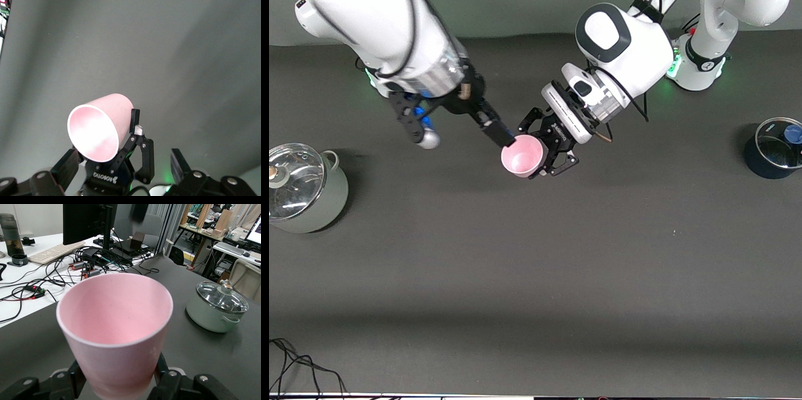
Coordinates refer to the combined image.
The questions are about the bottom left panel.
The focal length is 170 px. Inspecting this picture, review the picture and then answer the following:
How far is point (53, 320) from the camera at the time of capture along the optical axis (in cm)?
63.6

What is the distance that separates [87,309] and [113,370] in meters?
0.057

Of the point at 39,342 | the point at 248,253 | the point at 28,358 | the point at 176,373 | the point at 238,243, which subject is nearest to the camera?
the point at 176,373

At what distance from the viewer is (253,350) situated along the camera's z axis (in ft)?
2.326

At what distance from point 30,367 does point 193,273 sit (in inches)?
44.60

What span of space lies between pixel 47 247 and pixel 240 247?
87.75 inches

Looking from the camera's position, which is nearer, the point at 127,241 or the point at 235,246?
the point at 127,241

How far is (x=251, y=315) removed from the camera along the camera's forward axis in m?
0.919

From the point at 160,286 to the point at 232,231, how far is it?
112.37 inches

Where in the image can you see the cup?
[115,326]

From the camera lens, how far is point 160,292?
0.387 feet

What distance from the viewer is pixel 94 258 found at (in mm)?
999

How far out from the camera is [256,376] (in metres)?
0.609

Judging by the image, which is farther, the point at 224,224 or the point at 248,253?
the point at 224,224

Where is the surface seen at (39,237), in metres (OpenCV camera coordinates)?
(-0.663, -0.467, 1.194)

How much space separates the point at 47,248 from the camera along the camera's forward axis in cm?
108.2

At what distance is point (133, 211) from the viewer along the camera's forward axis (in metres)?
0.212

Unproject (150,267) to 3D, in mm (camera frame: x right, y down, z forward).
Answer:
(139, -241, 1146)
